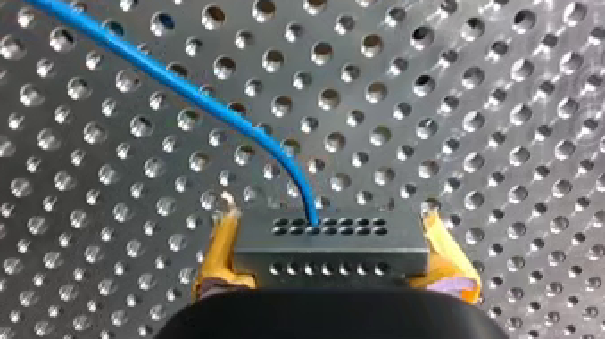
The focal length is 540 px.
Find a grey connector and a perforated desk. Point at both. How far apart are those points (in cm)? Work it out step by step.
Grey connector: pixel (331, 257), depth ≈ 11.2 cm
Perforated desk: pixel (516, 106), depth ≈ 23.6 cm
Gap across the image ≈ 9.4 cm
Depth gap = 23.6 − 11.2 = 12.4 cm
Distance = √(gap across the image² + depth gap²) = √(9.4² + 12.4²) = 15.6 cm
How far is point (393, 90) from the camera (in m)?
0.225
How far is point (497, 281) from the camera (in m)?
0.277
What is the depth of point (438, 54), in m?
0.219
